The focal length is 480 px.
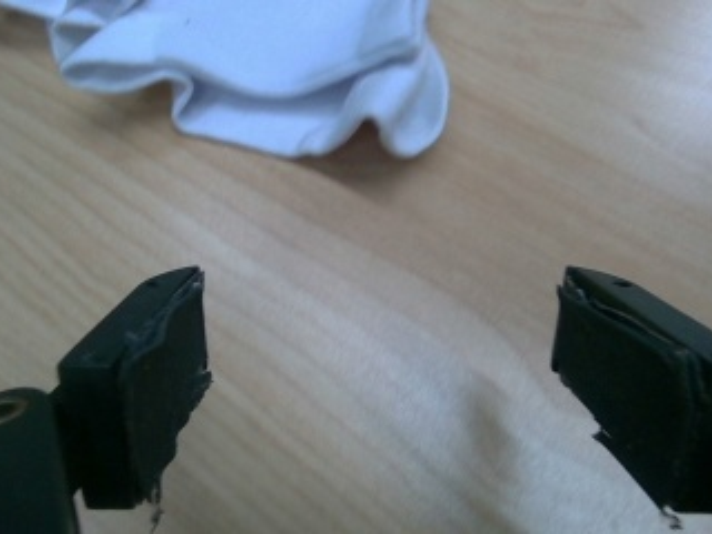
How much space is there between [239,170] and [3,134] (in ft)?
0.332

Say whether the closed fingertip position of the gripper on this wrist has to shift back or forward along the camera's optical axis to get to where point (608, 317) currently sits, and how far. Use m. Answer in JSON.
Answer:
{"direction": "back", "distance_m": 0.029}

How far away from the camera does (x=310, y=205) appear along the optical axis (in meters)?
0.168

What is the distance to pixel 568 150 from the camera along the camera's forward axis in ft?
0.574

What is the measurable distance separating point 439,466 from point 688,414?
0.244 feet

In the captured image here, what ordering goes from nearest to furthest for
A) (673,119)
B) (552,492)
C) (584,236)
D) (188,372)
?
1. (188,372)
2. (552,492)
3. (584,236)
4. (673,119)

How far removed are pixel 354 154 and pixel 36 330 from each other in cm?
12.2

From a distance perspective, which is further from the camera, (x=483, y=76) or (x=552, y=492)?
(x=483, y=76)

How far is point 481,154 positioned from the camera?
0.175 metres

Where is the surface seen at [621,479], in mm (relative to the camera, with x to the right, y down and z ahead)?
(69, 56, 128)

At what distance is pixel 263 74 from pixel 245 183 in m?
0.043

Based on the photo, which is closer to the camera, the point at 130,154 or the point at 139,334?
the point at 139,334

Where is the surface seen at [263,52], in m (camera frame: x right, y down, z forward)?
(-0.036, -0.083, 0.185)

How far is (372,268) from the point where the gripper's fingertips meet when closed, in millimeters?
45

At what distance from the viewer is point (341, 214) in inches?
6.52

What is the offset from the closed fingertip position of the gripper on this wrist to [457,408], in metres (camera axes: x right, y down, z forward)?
(0.024, 0.031, 0.024)

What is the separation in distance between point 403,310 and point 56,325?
4.38 inches

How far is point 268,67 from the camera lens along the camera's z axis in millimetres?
181

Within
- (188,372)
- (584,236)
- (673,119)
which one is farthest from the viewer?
(673,119)

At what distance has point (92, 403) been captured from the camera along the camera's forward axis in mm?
63

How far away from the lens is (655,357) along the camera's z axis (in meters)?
0.073

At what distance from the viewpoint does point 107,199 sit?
171mm

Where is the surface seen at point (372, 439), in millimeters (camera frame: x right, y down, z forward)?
(5, 48, 134)

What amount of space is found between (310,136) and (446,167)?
0.162 ft

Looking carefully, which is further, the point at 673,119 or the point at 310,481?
the point at 673,119

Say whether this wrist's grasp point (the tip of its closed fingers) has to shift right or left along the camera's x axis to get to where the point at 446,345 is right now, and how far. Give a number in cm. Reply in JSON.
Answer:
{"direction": "right", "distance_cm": 2.2}

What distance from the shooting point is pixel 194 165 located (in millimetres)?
177
